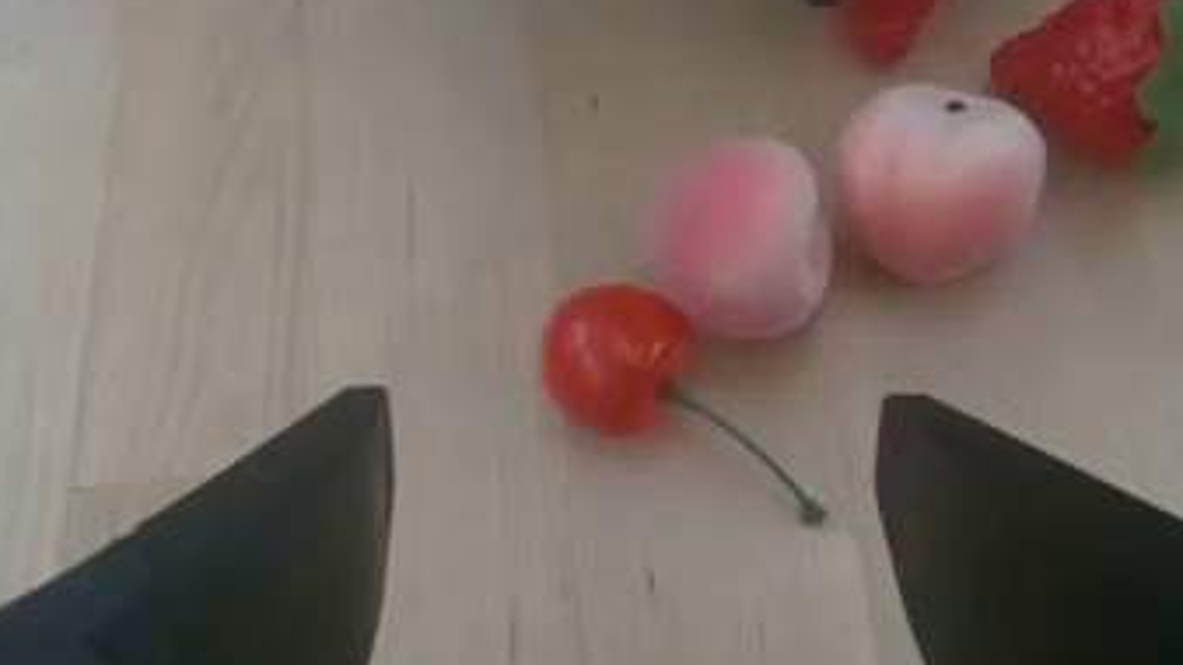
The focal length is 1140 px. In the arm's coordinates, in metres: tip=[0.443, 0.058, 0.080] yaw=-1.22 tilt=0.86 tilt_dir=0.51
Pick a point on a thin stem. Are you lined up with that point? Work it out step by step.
Thin stem: at (747, 446)
Where the gripper would land if lowered straight down: (704, 623)
Error right in the image ≈ 0.010 m
Error up in the image ≈ 0.027 m
Image right, in the arm's axes = (cos(yaw), sin(yaw)) = (cos(-1.22), sin(-1.22)) = (0.344, -0.939)
Image up, in the arm's axes = (-sin(yaw), cos(yaw)) = (0.939, 0.344)
Move = error right × image right + error up × image up = 0.010 × (0.344, -0.939) + 0.027 × (0.939, 0.344) = (0.029, 0.000) m
New position = tip + move = (0.443, 0.058) + (0.029, 0.000) = (0.472, 0.058) m
Length of the move = √(0.029² + 0.000²) = 0.029 m
Lined up (within 0.02 m)? 0.029 ≥ 0.02, so no
